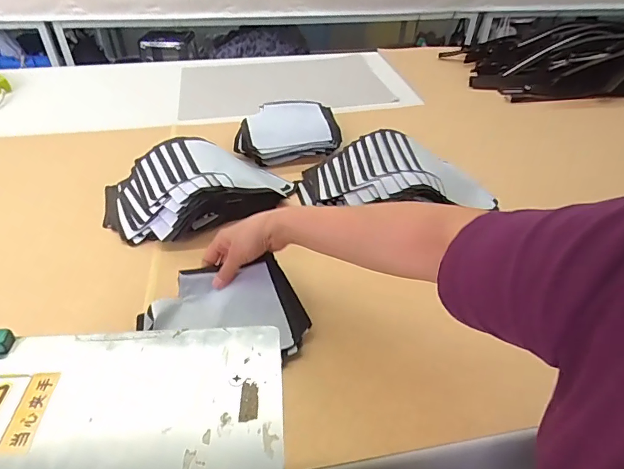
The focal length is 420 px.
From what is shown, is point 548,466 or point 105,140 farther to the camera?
point 105,140

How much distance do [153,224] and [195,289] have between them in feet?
0.52

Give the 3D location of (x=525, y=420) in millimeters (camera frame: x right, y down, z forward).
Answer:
(206, 180, 404)

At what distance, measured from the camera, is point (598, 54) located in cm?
115.0

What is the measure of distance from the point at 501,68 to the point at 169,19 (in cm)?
202.5

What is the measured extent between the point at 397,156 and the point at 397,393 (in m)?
0.39

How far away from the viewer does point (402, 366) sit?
0.46 metres

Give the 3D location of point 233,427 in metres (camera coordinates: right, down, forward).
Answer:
(-0.053, 0.129, 0.280)

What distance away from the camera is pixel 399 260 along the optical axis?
0.44m

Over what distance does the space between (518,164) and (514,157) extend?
0.102 ft

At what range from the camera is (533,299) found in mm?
250

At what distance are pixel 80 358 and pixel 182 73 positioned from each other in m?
1.18

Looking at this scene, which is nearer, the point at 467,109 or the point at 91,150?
the point at 91,150

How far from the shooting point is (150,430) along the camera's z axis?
0.28 meters

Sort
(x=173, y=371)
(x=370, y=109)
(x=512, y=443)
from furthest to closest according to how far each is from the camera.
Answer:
(x=370, y=109), (x=512, y=443), (x=173, y=371)

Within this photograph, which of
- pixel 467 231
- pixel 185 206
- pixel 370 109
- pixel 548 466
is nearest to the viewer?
pixel 548 466

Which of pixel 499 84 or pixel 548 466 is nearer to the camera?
pixel 548 466

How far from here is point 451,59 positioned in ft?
4.56

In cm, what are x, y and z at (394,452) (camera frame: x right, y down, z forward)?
(7.6, 20.1, 38.3)

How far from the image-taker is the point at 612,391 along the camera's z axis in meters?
0.20

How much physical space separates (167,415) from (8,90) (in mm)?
1205

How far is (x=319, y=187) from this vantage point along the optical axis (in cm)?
71.4

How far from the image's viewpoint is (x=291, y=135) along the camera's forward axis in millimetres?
840
